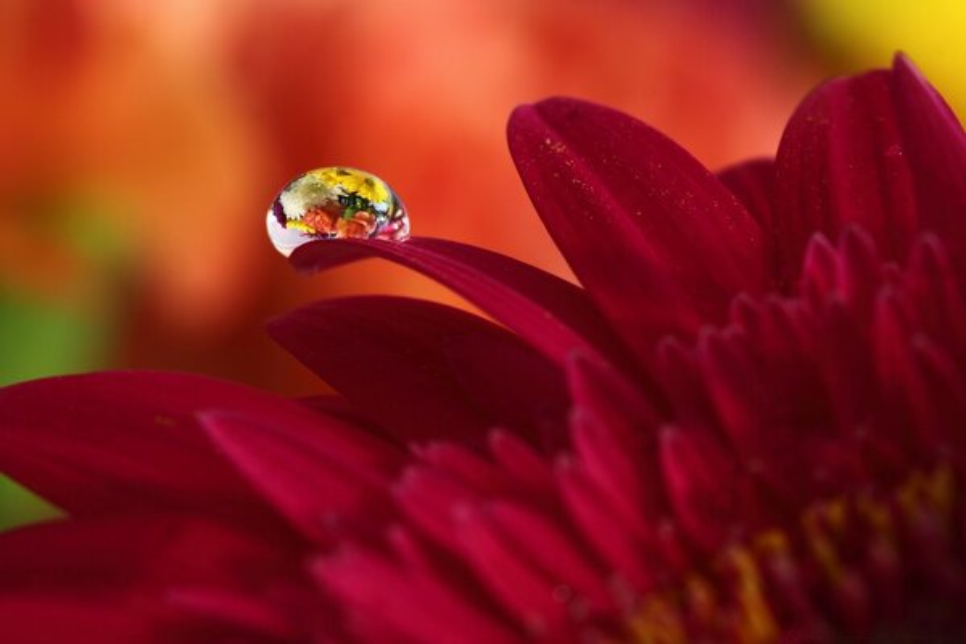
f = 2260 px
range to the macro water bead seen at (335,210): 8.5 cm
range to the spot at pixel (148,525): 7.0 cm
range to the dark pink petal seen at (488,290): 7.2 cm
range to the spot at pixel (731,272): 7.8 cm
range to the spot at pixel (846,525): 7.2 cm
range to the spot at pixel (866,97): 8.3 cm
